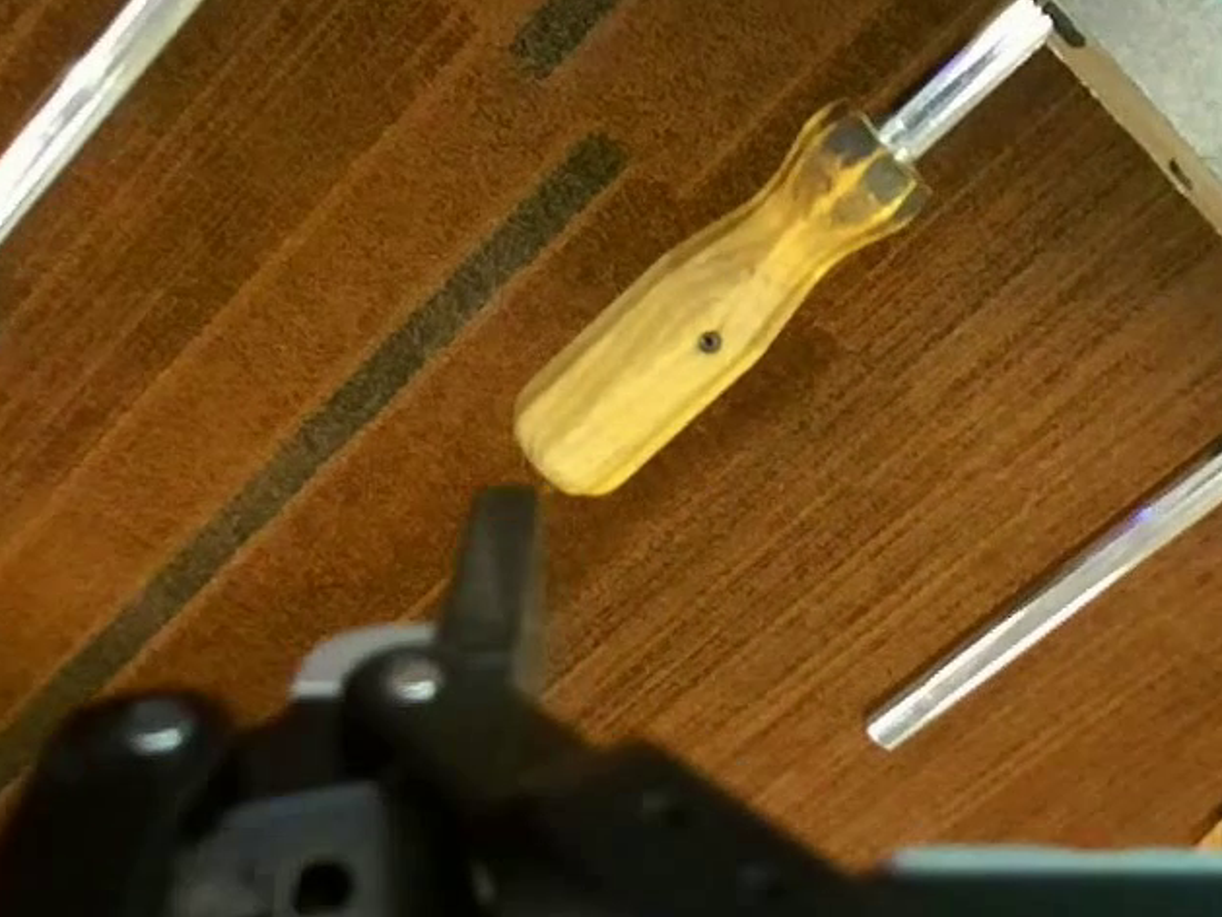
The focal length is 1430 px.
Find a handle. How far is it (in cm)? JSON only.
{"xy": [682, 335], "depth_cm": 34.6}
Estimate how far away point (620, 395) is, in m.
0.353
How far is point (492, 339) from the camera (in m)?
1.314
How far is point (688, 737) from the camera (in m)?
1.577
